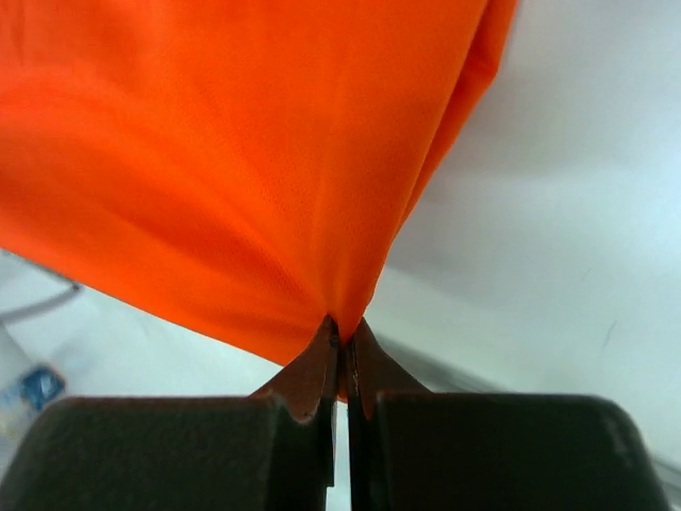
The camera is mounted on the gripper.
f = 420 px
What's farther from the viewpoint: the spot at (75,54) or the spot at (624,66)? Reply in plain English.

The spot at (75,54) lies farther out.

So how far away from us is the cloth seen at (245,160) in this picture in cm? Reply in plain English.

Estimated at 18.0 centimetres.

Using depth, how far is the cloth seen at (245,160) from the spot at (235,165) in cm? Reply in plain English.

Roughly 0.6 centimetres in a straight line.

At what distance from the camera does the spot at (121,320) appear in cm? Reply in plain English.

About 46.3 centimetres.

